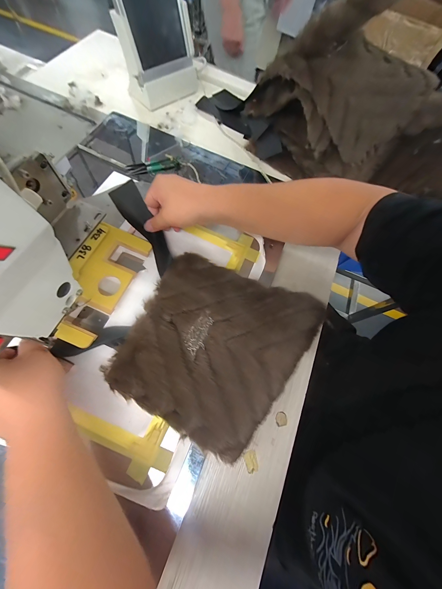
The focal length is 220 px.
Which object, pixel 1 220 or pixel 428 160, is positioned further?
pixel 428 160

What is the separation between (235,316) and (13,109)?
0.625m

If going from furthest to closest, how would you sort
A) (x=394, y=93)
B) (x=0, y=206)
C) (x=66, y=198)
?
1. (x=394, y=93)
2. (x=66, y=198)
3. (x=0, y=206)

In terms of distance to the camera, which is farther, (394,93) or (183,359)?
(394,93)

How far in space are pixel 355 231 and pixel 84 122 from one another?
0.593 m

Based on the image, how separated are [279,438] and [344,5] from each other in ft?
2.119

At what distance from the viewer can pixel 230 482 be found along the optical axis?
0.299 metres

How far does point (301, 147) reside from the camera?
458mm

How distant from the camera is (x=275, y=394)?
29.5 cm

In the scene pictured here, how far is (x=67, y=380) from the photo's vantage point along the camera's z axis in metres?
0.295

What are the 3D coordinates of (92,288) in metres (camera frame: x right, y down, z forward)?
(-0.185, -0.009, 0.320)

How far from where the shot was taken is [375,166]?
44.3 cm

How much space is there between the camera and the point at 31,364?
0.787 ft

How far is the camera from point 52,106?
1.584 ft

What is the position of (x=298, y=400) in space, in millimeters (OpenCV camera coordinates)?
(121, 164, 345)

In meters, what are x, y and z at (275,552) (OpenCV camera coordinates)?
(0.093, 0.438, 0.376)

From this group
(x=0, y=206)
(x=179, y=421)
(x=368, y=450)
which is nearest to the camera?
(x=0, y=206)

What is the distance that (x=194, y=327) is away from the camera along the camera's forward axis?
0.337 metres

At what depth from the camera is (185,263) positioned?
35.9cm

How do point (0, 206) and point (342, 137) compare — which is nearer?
point (0, 206)

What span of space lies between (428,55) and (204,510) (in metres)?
2.025

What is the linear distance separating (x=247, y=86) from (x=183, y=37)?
0.187 metres

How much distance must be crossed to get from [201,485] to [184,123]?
0.696m
